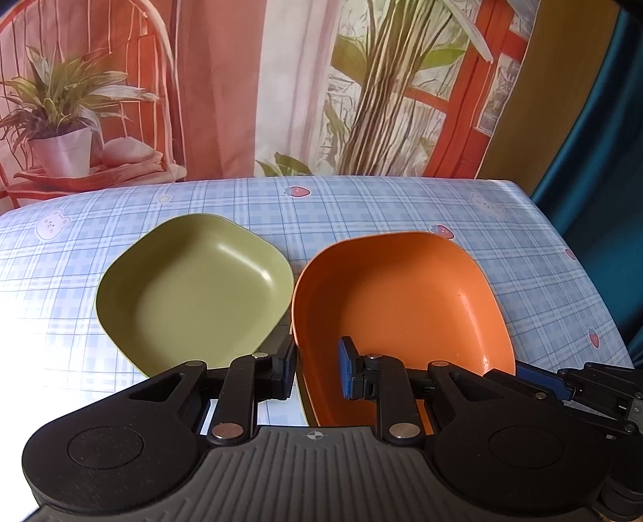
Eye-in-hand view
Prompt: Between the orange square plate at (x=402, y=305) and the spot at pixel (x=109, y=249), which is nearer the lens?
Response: The orange square plate at (x=402, y=305)

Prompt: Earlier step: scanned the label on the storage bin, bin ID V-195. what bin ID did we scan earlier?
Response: V-195

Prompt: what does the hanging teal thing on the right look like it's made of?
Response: Fabric, slightly shiny

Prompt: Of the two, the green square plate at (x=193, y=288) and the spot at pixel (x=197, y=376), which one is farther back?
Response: The green square plate at (x=193, y=288)

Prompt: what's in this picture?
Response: A black gripper is in front of a green plate and an orange plate on a blue checked tablecloth, with a printed plant-and-window backdrop behind.

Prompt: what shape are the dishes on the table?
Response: They're roughly square with rounded corners.

